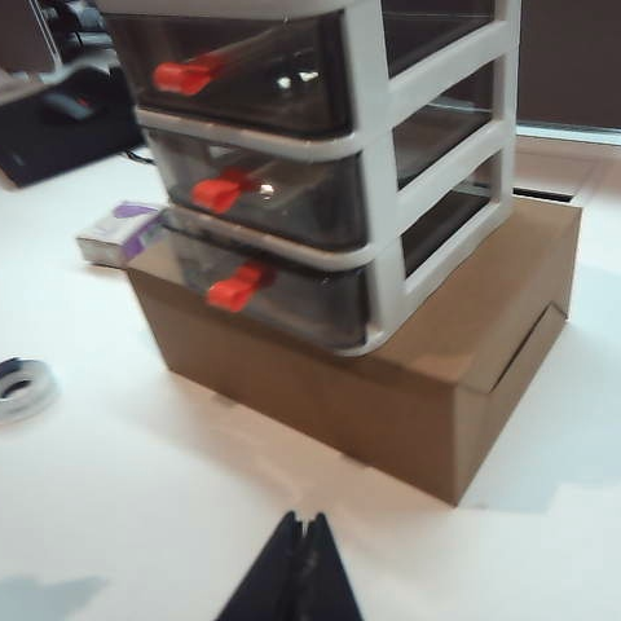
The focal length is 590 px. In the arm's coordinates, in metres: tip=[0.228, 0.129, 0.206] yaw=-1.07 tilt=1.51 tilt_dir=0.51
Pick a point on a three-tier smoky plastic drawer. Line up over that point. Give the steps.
Three-tier smoky plastic drawer: pixel (329, 168)
Where the gripper would land: below the picture
Gap right in the picture ≈ -0.008 m
Gap up in the picture ≈ 0.158 m
Picture right, in the arm's axes = (cos(yaw), sin(yaw)) = (cos(-1.07), sin(-1.07)) = (0.480, -0.877)
Picture up, in the arm's axes = (-sin(yaw), cos(yaw)) = (0.877, 0.480)
Move = gap right · picture right + gap up · picture up = -0.008 · (0.480, -0.877) + 0.158 · (0.877, 0.480) = (0.135, 0.083) m
New position = tip + move = (0.228, 0.129) + (0.135, 0.083) = (0.363, 0.212) m
Length of the move = √(0.135² + 0.083²) = 0.158 m
Already lined up (within 0.02 m)? 0.158 ≥ 0.02, so no
